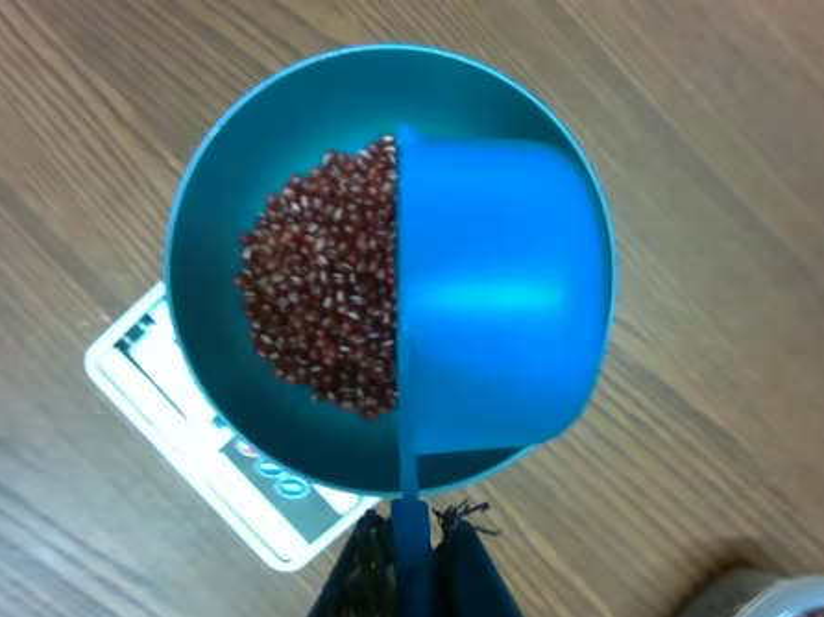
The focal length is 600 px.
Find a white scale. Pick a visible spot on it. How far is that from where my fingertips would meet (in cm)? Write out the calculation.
Where the fingertips would meet: pixel (431, 549), depth ≈ 9.5 cm
White scale: pixel (287, 516), depth ≈ 30.2 cm
Forward = object depth - fingertip depth = 30.2 - 9.5 = 20.7 cm
Right of the fingertips ≈ -7.3 cm
Down from the fingertips ≈ 6.0 cm
Distance = √(forward² + right² + down²) = √(20.7² + (-7.3)² + 6.0²) = 22.8 cm
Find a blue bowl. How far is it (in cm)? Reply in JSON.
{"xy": [357, 91], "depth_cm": 24.3}
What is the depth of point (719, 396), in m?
0.339
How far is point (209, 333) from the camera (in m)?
0.234
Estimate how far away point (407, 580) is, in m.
0.071
